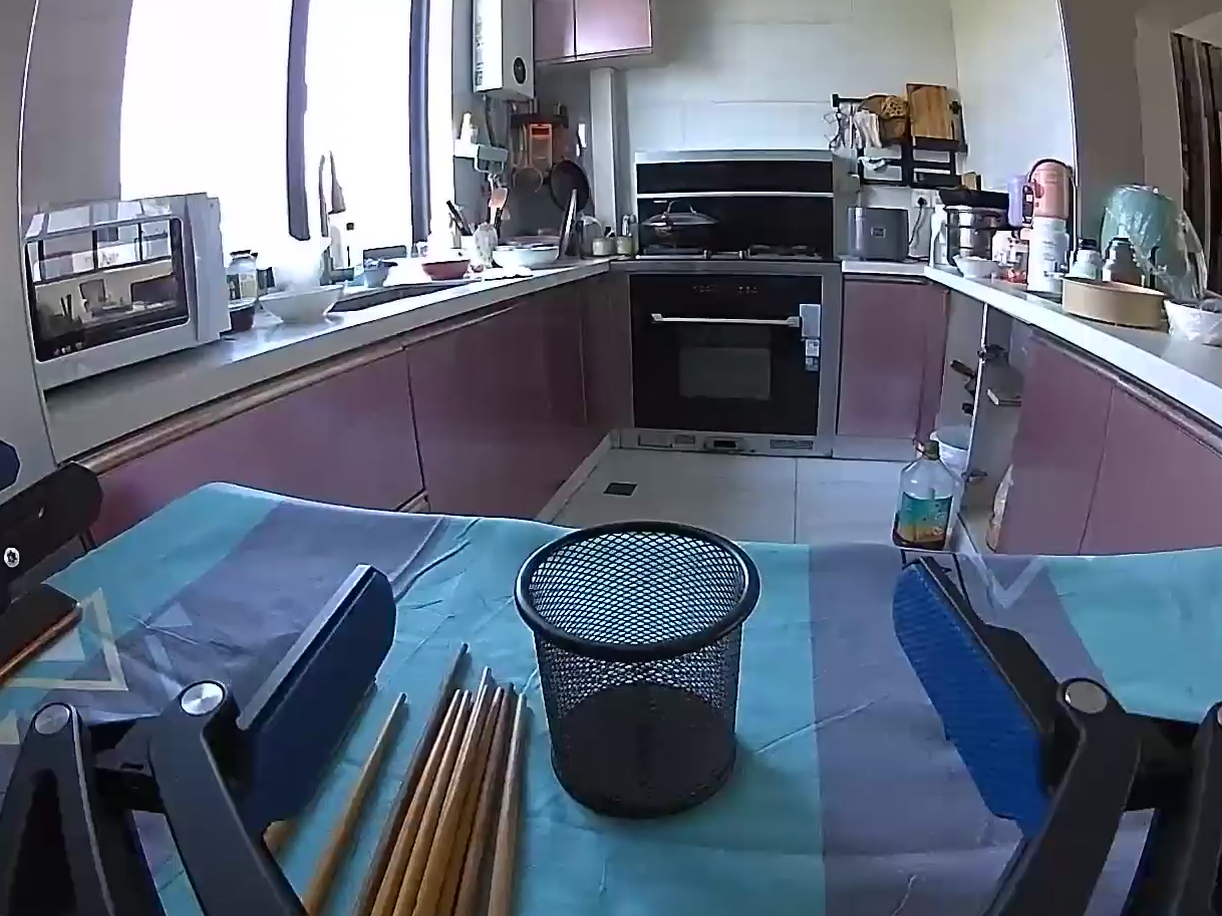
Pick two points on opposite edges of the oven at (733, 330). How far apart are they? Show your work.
Real size ≈ 75.0 cm
Endpoints: (733, 264), (733, 450)
Apparent size = 450 - 264 = 186 px
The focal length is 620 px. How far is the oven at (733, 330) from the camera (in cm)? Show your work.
Depth = focal length · real size / apparent size = 620 · 75.0 / 186 = 250.0 cm
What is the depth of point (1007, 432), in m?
1.483
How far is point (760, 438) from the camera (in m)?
2.451
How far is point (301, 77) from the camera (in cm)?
149.0
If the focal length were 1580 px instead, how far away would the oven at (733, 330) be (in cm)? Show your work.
Depth = focal length · real size / apparent size = 1580 · 75.0 / 186 = 637.1 cm
